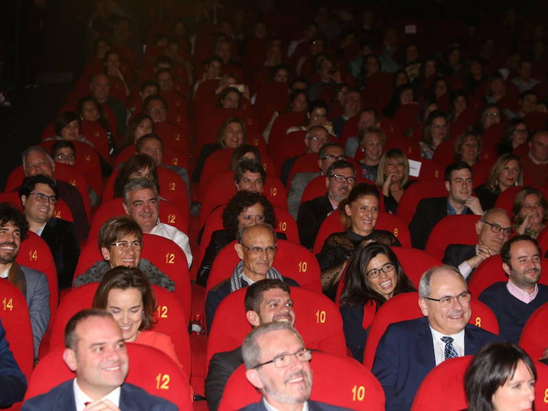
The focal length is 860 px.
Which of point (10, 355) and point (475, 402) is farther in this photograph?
point (10, 355)

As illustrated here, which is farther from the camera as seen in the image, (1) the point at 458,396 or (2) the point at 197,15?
(2) the point at 197,15

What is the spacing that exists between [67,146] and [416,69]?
652 cm

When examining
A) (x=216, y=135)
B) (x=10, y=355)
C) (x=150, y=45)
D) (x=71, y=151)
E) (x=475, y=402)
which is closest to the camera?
(x=475, y=402)

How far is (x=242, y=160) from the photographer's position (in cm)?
621

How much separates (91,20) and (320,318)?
9.61m

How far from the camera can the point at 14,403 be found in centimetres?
394

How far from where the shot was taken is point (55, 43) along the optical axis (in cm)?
1205

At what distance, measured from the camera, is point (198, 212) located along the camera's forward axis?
7076 mm

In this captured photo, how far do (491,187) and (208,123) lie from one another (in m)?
3.21

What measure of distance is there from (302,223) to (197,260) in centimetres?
79

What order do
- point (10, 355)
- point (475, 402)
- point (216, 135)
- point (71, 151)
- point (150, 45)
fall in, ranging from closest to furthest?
point (475, 402) < point (10, 355) < point (71, 151) < point (216, 135) < point (150, 45)

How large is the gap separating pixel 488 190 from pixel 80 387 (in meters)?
4.42

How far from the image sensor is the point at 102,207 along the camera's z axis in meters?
5.62

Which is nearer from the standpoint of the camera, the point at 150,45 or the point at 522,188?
the point at 522,188

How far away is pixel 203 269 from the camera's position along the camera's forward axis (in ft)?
16.9

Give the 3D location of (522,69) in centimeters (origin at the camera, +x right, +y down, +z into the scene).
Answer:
(338, -185, 1169)

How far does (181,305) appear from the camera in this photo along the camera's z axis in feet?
15.2

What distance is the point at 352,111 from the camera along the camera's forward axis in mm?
9244

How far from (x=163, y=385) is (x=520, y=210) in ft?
10.9

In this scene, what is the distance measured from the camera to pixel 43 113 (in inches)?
406

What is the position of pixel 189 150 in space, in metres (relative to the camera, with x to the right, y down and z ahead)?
(-0.86, -0.56, 8.70)

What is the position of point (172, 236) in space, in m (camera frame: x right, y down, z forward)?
(-0.64, 0.20, 5.42)
